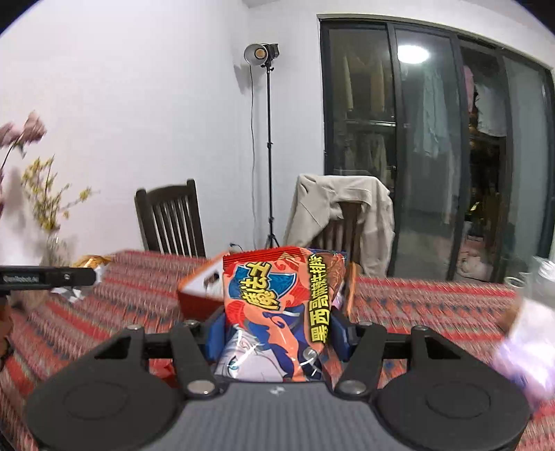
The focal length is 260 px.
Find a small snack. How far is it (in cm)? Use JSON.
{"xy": [280, 293], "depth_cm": 12.4}
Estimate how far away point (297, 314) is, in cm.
11.8
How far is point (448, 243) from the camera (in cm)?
180.0
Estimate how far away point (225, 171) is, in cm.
154.6
